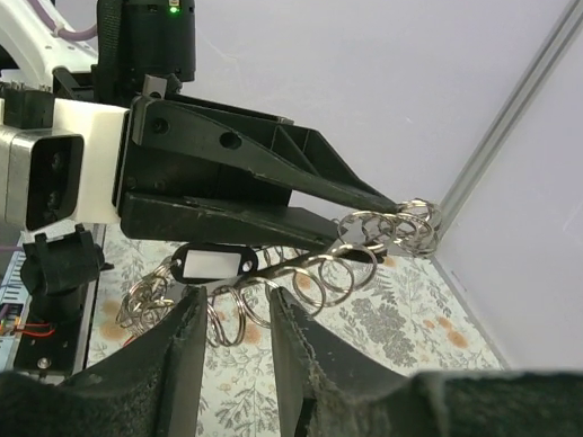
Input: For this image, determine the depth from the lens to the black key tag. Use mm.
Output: 219 mm
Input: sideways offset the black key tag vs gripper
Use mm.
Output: left: 21 mm
